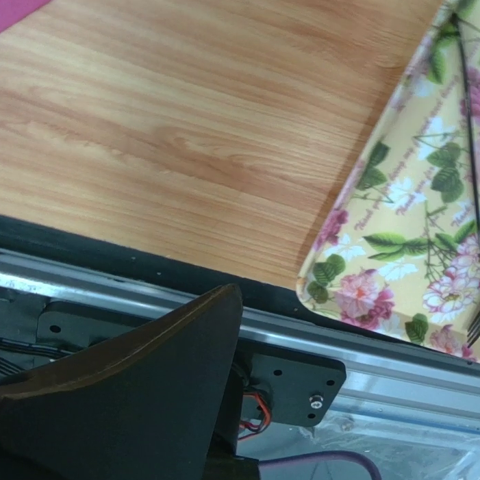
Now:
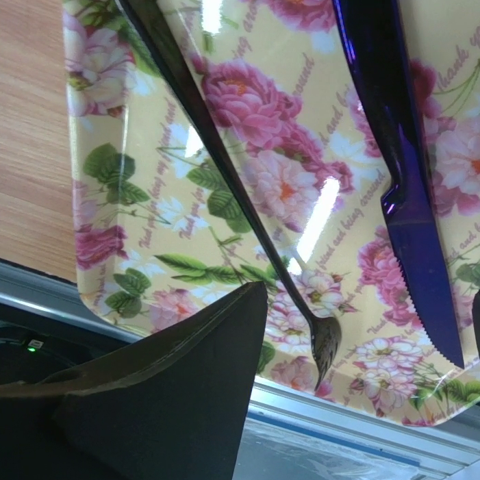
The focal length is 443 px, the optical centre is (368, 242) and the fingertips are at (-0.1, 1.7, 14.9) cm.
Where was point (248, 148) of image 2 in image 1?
out of view
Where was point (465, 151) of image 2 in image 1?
out of view
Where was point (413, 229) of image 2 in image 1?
out of view
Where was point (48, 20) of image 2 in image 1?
[374, 48]
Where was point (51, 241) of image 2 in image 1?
[266, 238]
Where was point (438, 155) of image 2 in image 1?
out of view
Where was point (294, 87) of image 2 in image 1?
out of view
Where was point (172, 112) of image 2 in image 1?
[438, 108]
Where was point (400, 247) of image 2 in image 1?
out of view
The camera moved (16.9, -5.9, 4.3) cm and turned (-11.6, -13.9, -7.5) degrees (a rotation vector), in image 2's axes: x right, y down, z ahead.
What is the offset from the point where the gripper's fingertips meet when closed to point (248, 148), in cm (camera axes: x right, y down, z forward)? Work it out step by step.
In image 1: out of view, so can't triangulate
Depth ≈ 15.9 cm
Right of the camera = (x - centre x) · depth / focal length = (248 - 368) · 15.9 / 443 = -4.3 cm
Down from the camera = (y - centre y) · depth / focal length = (148 - 242) · 15.9 / 443 = -3.4 cm
From the fingertips = (right, down, depth) - fingertips = (-4.3, -3.4, 15.9) - (-0.1, 1.7, 14.9) = (-4.2, -5.1, 1.0) cm
Between the fingers? no
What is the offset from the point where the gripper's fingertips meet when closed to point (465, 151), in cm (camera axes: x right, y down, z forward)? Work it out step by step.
In image 1: out of view, so can't triangulate
Depth ≈ 14.8 cm
Right of the camera = (x - centre x) · depth / focal length = (465 - 368) · 14.8 / 443 = 3.2 cm
Down from the camera = (y - centre y) · depth / focal length = (151 - 242) · 14.8 / 443 = -3.0 cm
From the fingertips = (right, down, depth) - fingertips = (3.2, -3.0, 14.8) - (-0.1, 1.7, 14.9) = (3.3, -4.7, -0.1) cm
Between the fingers? no
